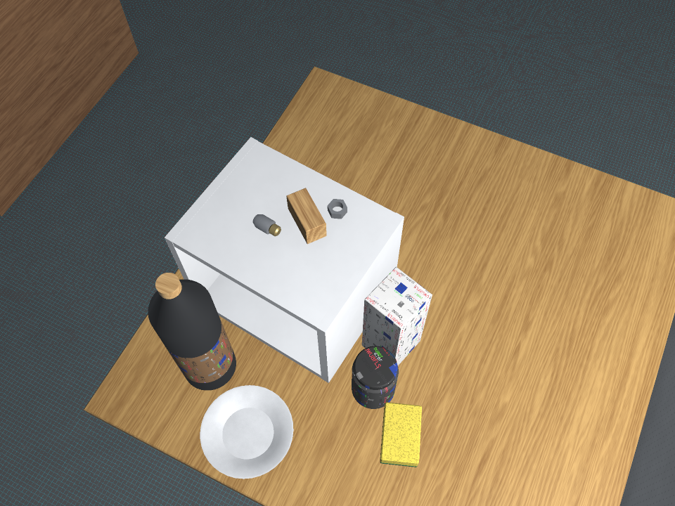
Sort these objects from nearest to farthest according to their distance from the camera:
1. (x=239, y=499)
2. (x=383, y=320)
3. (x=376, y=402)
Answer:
(x=383, y=320), (x=376, y=402), (x=239, y=499)

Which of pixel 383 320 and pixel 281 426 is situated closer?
pixel 383 320

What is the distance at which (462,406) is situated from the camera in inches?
43.70

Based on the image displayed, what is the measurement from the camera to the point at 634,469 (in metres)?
1.040

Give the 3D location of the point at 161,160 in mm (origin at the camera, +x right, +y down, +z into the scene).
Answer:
(-533, -280, 2095)

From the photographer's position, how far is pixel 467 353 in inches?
45.38

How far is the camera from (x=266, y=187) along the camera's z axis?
104.7 cm

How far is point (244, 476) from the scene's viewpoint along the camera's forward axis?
1.042 metres

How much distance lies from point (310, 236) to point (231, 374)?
0.980 feet

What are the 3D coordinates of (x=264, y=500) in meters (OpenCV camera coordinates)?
(-0.111, 0.373, 1.045)

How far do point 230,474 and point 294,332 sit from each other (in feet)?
0.812

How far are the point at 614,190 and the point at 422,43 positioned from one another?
119.0cm

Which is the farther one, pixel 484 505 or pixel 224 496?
pixel 224 496

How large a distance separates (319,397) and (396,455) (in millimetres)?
157

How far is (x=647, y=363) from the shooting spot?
3.743 ft

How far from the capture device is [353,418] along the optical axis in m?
1.103

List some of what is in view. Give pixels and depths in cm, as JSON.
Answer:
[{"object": "plate", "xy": [246, 431], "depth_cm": 109.0}, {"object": "box", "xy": [395, 315], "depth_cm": 98.3}]

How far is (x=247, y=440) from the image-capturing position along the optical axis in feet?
3.554
